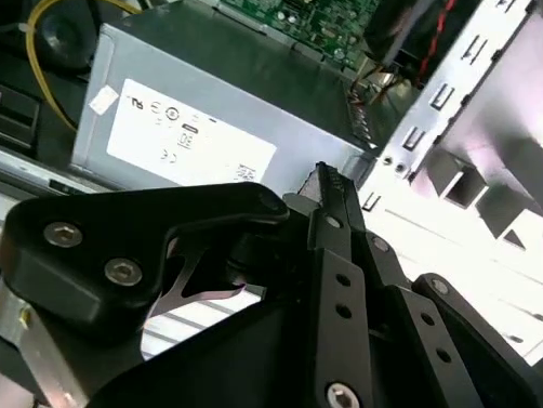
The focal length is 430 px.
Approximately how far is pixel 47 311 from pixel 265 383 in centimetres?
3.9

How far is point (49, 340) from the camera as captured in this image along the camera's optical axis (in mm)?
72

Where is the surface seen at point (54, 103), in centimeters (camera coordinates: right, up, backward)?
(-14.0, 6.5, -28.7)

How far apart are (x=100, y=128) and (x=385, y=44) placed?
0.520 ft

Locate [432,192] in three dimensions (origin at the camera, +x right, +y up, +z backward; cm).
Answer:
(14.9, 1.1, -38.9)

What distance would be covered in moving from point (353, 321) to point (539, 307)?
47.3 cm

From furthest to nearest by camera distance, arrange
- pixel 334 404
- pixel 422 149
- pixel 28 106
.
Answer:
pixel 28 106, pixel 422 149, pixel 334 404

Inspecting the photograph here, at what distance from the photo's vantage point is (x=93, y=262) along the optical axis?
0.07 metres

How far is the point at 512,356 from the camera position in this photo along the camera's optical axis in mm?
96

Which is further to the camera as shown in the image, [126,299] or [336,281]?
[336,281]

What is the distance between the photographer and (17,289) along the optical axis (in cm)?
7.6

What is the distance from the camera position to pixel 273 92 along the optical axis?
22.4 centimetres

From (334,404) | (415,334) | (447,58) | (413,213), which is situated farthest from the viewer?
(413,213)

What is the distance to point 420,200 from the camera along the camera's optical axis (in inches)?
15.66

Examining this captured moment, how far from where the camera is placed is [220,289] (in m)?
0.11

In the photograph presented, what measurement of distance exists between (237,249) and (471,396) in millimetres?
63

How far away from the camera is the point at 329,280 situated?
9.1cm

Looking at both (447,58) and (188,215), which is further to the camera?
(447,58)

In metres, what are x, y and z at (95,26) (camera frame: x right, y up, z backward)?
(-0.136, 0.138, -0.343)

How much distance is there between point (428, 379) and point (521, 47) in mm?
332

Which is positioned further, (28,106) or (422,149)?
(28,106)

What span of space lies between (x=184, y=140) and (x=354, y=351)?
0.17m

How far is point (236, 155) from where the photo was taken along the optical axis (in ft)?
0.73
